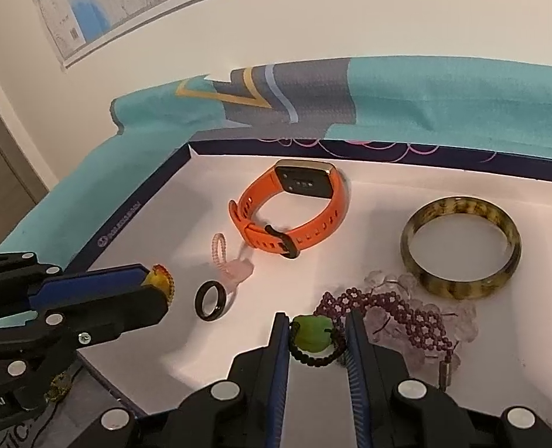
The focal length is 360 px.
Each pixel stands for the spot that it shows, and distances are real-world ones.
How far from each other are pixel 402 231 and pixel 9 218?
147.9cm

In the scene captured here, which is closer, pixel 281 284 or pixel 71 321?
pixel 71 321

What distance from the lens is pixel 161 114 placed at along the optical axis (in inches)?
18.58

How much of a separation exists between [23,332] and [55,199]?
39.7 centimetres

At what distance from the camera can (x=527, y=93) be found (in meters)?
0.201

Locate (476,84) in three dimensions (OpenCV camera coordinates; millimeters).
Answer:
(147, -107, 224)

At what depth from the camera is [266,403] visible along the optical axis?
77 millimetres

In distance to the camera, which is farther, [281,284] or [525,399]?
[281,284]

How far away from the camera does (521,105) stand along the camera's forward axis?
0.208m

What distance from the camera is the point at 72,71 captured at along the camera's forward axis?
602 mm

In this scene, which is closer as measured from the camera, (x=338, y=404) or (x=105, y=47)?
(x=338, y=404)

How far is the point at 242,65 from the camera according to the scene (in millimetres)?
370

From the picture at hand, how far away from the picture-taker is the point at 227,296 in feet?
0.644

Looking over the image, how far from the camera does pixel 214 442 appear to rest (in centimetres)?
6.4

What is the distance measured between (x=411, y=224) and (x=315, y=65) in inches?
7.81

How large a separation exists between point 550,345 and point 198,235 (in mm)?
218

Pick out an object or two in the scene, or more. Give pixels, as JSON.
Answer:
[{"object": "purple beaded bracelet", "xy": [394, 315]}, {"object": "mottled amber bangle", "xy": [461, 246]}, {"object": "black ring", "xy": [211, 298]}]

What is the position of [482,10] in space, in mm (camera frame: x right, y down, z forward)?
(146, -160, 197)
